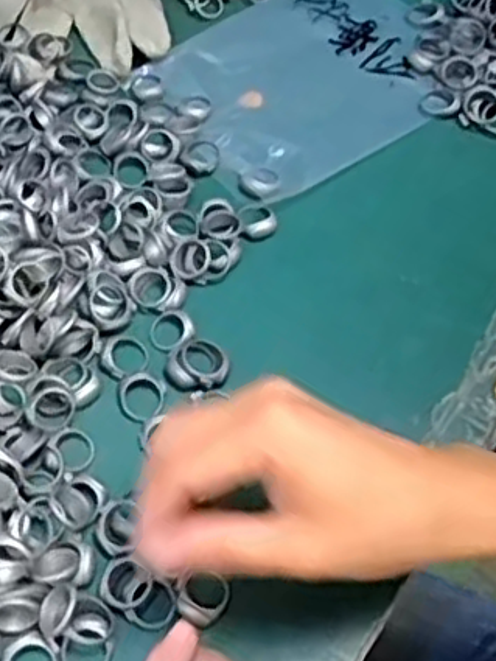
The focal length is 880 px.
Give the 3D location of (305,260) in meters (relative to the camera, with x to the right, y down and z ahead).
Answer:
(0.031, -0.038, 0.478)

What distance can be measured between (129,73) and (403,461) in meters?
0.328

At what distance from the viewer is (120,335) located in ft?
1.454

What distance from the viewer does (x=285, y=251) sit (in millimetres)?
479

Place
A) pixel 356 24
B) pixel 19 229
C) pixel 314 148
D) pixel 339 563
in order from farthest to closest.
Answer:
pixel 356 24 > pixel 314 148 > pixel 19 229 > pixel 339 563

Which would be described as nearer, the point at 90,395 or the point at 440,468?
the point at 440,468

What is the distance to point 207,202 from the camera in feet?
1.598

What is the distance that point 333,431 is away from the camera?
1.034 feet

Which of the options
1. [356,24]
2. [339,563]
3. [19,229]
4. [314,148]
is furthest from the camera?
[356,24]

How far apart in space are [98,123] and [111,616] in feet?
0.920

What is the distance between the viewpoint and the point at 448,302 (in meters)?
0.471

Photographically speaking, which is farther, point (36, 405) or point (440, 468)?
point (36, 405)

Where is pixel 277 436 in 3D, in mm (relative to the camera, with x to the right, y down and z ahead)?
(10, 35, 307)

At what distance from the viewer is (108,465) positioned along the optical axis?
411 millimetres

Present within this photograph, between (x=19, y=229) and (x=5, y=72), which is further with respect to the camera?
(x=5, y=72)

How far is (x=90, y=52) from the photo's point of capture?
55.4 cm

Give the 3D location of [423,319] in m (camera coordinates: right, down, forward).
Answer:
(0.090, -0.007, 0.464)

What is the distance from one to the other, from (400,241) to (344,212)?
3.4 cm

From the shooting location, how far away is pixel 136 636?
1.241 feet

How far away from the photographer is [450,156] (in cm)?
52.1

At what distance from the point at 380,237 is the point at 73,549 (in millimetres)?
228

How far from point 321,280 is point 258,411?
0.176 meters

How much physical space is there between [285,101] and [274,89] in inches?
0.51
